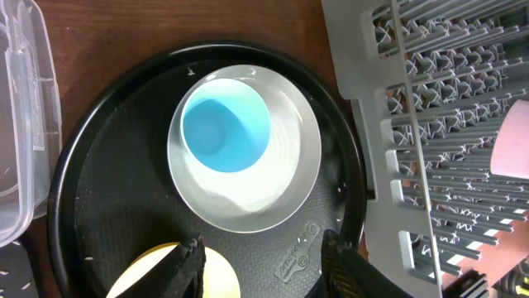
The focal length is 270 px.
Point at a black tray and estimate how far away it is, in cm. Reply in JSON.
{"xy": [118, 211], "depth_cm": 25.9}
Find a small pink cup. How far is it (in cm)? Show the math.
Location: (509, 160)
Edges: (509, 110), (509, 175)
Apparent size = 175 − 110 = 65 px
Real size ≈ 6.9 cm
Distance = focal length × real size / apparent size = 270 × 6.9 / 65 = 28.7 cm
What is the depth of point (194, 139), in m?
0.28
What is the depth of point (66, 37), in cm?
24.5
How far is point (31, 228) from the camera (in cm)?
22.9
